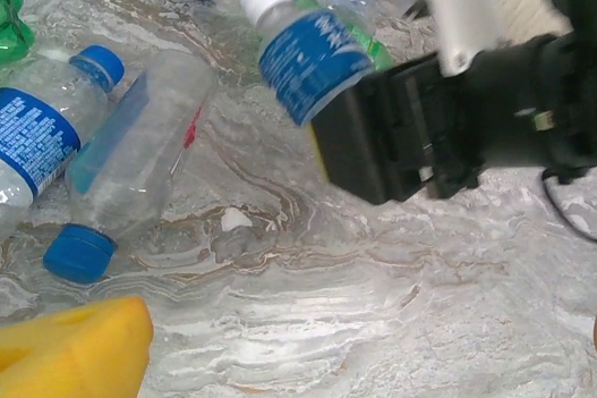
Question: After giving the photo a quarter turn to the right, is the gripper above or below the green bottle seen at (x=15, y=39)?
Answer: Below

Question: Which would a vertical shutter slit moving right-to-left across the frame expose first, the green bottle seen at (x=15, y=39) or the blue-labelled bottle seen at (x=312, y=59)?
Answer: The blue-labelled bottle

